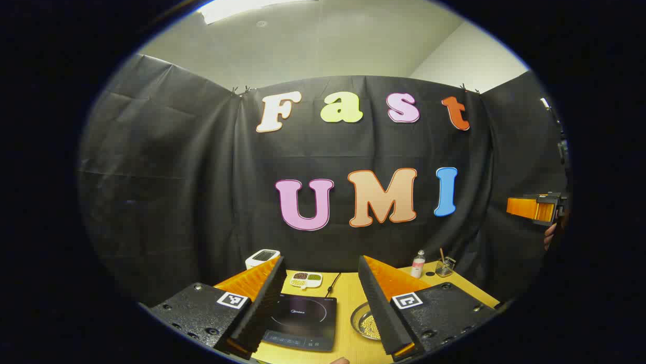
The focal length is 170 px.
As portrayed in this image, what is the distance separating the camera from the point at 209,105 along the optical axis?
0.804 meters

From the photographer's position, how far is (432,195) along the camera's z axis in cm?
76.9

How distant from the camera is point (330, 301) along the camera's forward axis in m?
0.490

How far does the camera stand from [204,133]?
2.495 feet

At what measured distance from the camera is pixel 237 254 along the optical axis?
2.635 feet

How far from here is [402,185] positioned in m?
0.774

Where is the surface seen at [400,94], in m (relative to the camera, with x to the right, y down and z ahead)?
(0.467, -0.600, 0.799)

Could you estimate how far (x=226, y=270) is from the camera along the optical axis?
28.07 inches

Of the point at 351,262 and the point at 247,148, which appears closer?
the point at 351,262

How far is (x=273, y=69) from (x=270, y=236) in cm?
141.1

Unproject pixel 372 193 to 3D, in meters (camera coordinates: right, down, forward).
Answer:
(0.242, 0.062, 0.784)

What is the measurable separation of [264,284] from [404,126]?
0.954 metres

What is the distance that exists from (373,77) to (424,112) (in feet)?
1.356

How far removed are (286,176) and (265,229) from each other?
36.5 cm

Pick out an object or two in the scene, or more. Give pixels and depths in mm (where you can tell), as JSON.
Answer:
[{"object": "stick", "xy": [442, 254], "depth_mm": 649}, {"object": "white appliance", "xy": [261, 257], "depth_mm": 714}, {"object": "black induction cooktop", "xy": [302, 321]}, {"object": "pot", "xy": [365, 322]}, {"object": "small bottle", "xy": [418, 264], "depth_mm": 619}, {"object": "cable", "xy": [331, 287]}]

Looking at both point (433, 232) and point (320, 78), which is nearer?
point (433, 232)

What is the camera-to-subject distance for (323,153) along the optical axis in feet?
2.791

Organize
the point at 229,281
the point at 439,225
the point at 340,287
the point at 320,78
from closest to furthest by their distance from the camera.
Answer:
1. the point at 229,281
2. the point at 340,287
3. the point at 439,225
4. the point at 320,78
